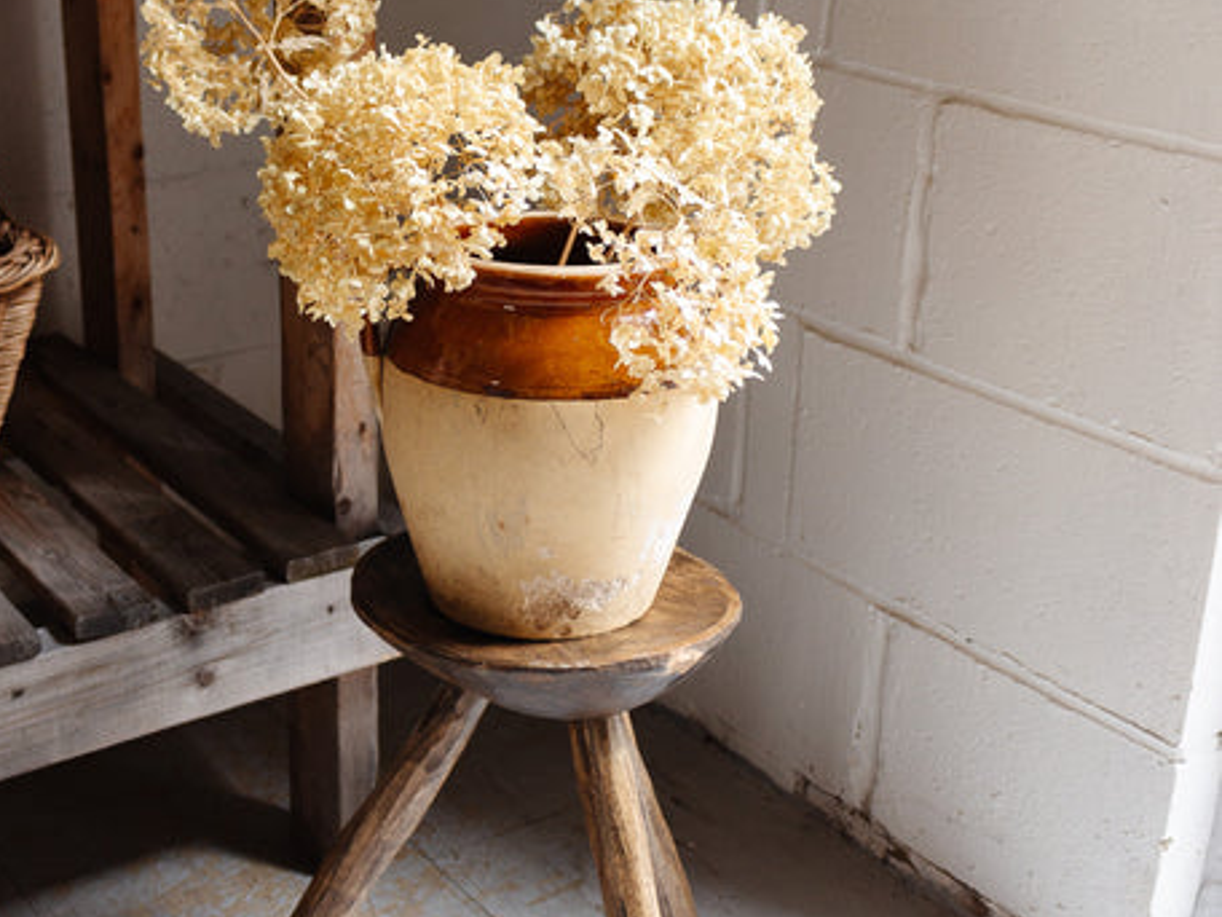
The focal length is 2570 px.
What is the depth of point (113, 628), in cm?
168.6
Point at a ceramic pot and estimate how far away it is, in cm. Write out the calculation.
Location: (537, 446)
Endpoints: (489, 264), (580, 634)
Apparent size = √((580 − 489)² + (634 − 264)²) = 381 px
Actual size ≈ 21.2 cm
Distance from the camera = focal length × actual size ÷ apparent size = 2570 × 21.2 ÷ 381 = 143.0 cm
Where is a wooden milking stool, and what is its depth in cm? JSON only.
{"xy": [615, 843], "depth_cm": 150.0}
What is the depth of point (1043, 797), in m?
1.814
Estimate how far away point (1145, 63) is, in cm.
161.3
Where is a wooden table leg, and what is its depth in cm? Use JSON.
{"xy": [330, 483], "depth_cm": 180.3}
